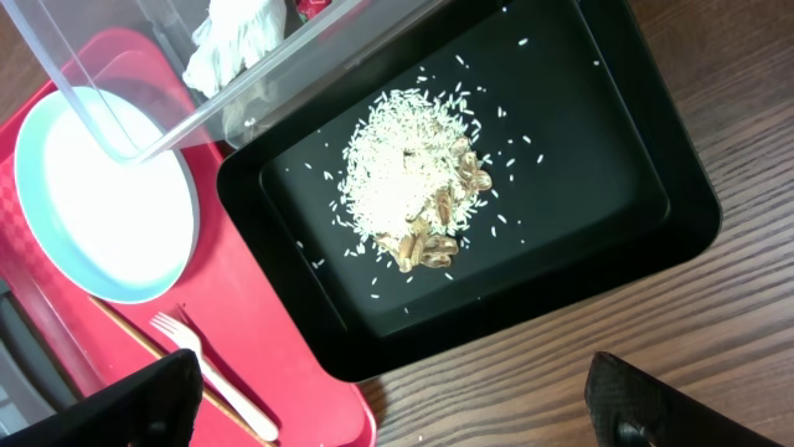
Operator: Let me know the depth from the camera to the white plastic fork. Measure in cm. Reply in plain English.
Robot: The depth is 37.1 cm.
